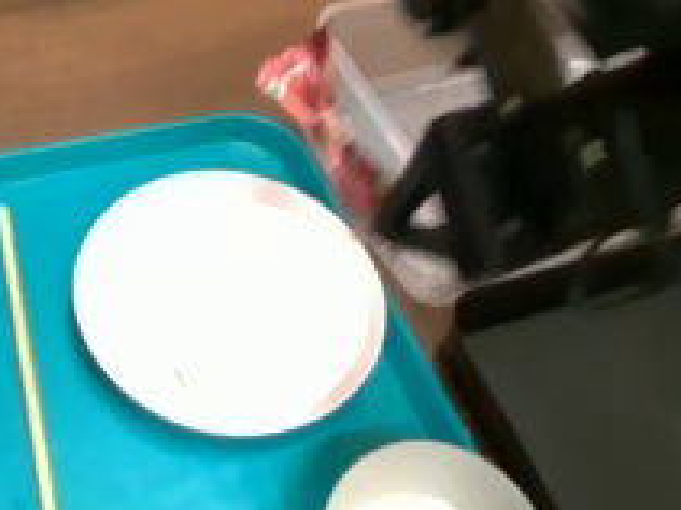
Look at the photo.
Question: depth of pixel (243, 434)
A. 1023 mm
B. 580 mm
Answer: B. 580 mm

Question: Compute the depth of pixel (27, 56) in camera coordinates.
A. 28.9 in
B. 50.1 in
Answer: A. 28.9 in

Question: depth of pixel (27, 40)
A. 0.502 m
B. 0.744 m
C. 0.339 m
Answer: B. 0.744 m

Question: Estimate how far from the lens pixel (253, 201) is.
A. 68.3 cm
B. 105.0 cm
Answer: A. 68.3 cm

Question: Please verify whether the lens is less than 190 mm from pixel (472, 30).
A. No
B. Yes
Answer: A. No

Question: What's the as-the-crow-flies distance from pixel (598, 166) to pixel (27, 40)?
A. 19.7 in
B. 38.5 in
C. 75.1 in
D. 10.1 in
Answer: A. 19.7 in

